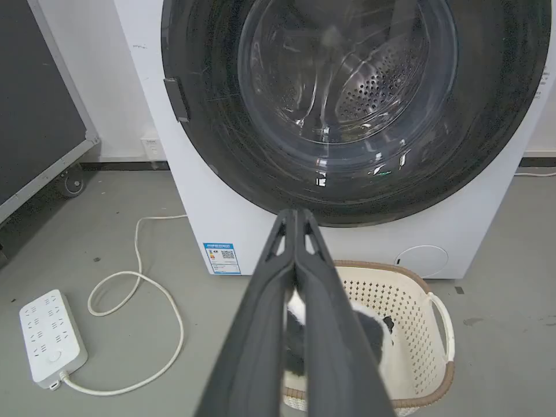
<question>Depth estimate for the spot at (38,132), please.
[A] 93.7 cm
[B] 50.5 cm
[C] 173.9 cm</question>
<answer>[A] 93.7 cm</answer>
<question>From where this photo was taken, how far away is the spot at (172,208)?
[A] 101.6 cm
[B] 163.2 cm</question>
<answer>[A] 101.6 cm</answer>
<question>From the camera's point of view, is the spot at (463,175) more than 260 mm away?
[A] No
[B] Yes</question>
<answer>[B] Yes</answer>
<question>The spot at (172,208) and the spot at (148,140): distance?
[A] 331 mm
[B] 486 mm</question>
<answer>[A] 331 mm</answer>
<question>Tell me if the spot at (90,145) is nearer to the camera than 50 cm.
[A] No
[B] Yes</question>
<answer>[A] No</answer>
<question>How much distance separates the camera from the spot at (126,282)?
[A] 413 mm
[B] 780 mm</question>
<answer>[B] 780 mm</answer>
